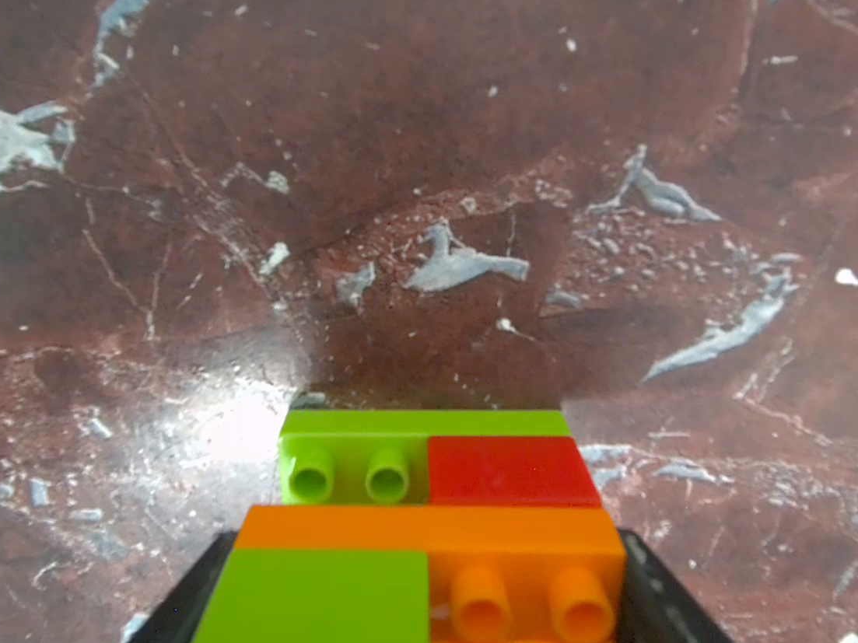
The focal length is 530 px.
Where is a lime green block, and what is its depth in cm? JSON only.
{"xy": [303, 610], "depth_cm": 7.6}
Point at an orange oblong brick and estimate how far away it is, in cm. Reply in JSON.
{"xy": [541, 559], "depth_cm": 8.5}
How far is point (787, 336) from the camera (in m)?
0.119
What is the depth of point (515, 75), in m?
0.103
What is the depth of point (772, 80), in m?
0.104
